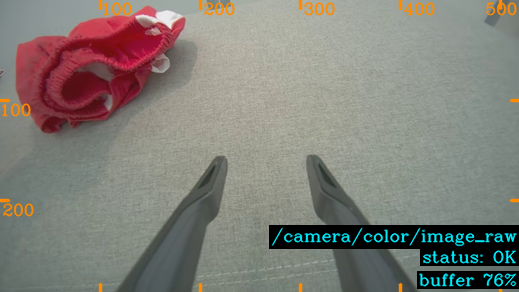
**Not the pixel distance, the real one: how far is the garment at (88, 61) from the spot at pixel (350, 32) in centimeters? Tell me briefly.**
Around 29.6 centimeters, point to point.

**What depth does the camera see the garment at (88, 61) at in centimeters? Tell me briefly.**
16.9 centimeters or so.

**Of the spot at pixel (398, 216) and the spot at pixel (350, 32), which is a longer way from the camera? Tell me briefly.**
That would be the spot at pixel (350, 32).

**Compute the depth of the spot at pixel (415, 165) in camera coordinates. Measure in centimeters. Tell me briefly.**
Close to 16.1 centimeters.

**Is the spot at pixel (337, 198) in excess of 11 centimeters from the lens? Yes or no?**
no

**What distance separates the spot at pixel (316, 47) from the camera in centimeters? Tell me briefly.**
I'd say 24.9 centimeters.

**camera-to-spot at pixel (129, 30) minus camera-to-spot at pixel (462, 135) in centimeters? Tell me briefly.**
2.6 centimeters, approximately.

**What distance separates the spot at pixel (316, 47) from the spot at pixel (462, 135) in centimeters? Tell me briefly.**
approx 17.6 centimeters

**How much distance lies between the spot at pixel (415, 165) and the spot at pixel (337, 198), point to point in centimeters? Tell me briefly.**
roughly 12.8 centimeters

